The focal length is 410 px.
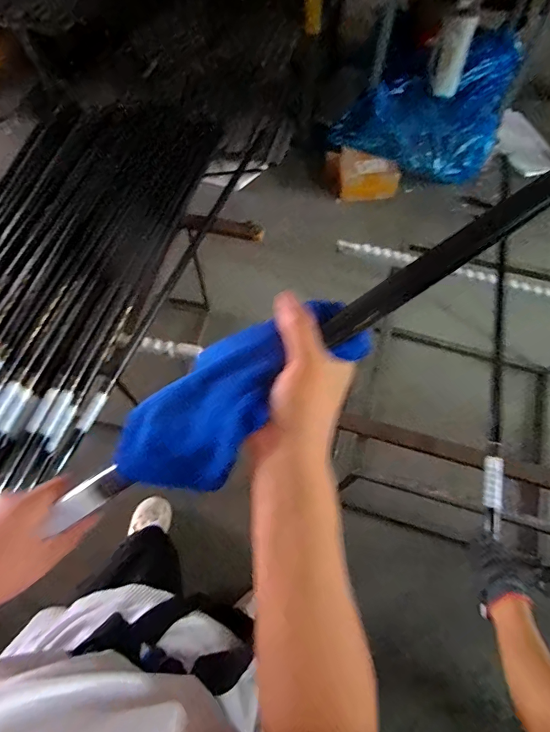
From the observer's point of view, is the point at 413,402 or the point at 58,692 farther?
the point at 413,402

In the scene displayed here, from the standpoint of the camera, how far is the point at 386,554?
118.9cm

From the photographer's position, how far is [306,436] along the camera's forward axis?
0.886 ft

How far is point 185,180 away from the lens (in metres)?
1.073

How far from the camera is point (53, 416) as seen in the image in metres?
0.787

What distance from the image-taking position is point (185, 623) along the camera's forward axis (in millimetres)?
417

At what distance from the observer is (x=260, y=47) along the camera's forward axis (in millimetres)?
1452

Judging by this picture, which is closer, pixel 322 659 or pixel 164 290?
pixel 322 659

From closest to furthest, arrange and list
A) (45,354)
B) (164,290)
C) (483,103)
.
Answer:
(45,354), (164,290), (483,103)

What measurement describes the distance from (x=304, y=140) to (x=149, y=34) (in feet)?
2.213

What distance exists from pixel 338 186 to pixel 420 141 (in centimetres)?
36.5

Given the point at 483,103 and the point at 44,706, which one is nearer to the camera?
the point at 44,706

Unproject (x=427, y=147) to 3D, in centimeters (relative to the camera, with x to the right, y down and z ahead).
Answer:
(60.8, -87.2, 162.3)

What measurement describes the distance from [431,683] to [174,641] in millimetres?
997

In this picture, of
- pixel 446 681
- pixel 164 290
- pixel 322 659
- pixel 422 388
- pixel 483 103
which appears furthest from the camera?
pixel 483 103

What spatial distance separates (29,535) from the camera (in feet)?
1.074

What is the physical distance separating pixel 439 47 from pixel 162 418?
1.871 metres

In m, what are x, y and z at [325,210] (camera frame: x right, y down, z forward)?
(0.210, -0.642, 1.677)

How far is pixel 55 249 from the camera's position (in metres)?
0.927

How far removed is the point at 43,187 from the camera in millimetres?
1051

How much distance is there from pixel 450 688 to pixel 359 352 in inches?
47.08

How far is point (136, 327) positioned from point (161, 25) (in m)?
1.093

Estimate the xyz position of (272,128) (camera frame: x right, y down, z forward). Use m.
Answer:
(-0.010, -0.998, 1.706)
